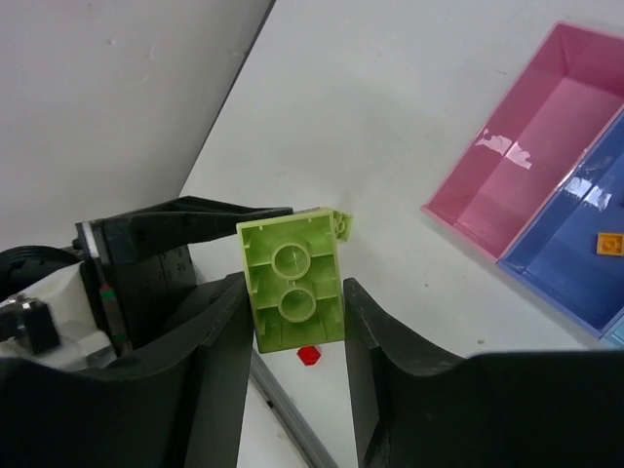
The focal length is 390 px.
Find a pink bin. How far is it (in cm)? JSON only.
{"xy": [566, 97], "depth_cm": 32.2}
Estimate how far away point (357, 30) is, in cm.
48.2
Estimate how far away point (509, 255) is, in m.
0.274
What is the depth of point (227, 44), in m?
0.684
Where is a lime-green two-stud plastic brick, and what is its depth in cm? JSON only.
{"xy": [289, 251], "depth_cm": 13.1}
